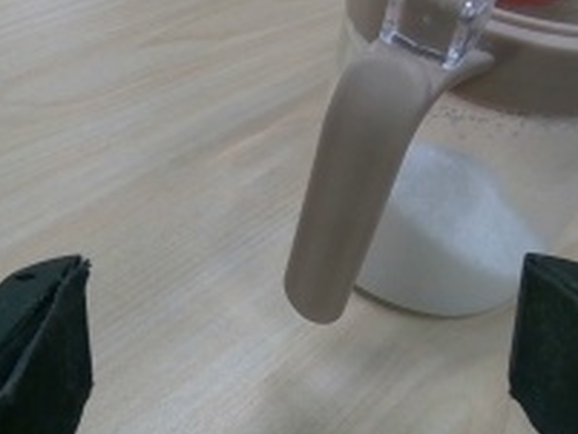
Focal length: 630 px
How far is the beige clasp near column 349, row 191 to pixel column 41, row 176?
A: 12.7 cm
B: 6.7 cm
A
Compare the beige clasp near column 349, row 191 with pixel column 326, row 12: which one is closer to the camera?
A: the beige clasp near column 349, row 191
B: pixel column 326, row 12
A
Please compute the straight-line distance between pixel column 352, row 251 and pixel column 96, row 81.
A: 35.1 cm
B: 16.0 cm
B
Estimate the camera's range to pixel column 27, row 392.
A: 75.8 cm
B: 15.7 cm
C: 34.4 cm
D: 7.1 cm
D
